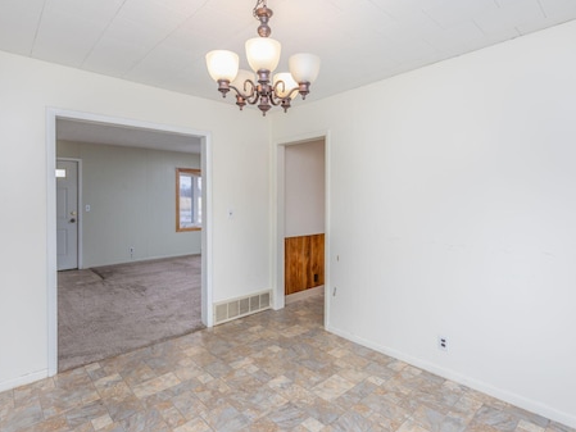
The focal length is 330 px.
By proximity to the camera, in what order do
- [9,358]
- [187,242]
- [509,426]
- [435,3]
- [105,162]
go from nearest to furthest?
[435,3]
[509,426]
[9,358]
[105,162]
[187,242]

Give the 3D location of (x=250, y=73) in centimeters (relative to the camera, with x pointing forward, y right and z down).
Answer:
(189, -21, -83)

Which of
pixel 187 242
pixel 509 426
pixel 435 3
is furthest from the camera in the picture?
pixel 187 242

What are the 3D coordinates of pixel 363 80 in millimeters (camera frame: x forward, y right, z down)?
(2870, 683, -1219)

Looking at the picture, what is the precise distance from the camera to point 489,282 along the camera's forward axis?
232 centimetres

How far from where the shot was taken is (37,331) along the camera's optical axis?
267 centimetres

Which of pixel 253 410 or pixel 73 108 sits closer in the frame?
pixel 253 410

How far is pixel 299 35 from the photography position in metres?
2.07

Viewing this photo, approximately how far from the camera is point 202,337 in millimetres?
3394

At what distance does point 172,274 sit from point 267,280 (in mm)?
2546

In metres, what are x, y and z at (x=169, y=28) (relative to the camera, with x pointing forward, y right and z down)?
(2.06, -0.74, -1.19)

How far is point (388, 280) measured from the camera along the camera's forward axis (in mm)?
2955

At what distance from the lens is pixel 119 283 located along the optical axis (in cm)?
539

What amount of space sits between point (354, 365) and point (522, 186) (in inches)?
74.0

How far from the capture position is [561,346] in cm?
203

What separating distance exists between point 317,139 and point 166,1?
6.77 feet

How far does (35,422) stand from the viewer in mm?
2193

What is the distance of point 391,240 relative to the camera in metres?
2.90

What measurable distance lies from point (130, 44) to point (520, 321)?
3.25 m

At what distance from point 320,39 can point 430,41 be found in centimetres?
76

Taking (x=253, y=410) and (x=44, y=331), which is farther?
(x=44, y=331)

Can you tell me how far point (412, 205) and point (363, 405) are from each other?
1.53 m
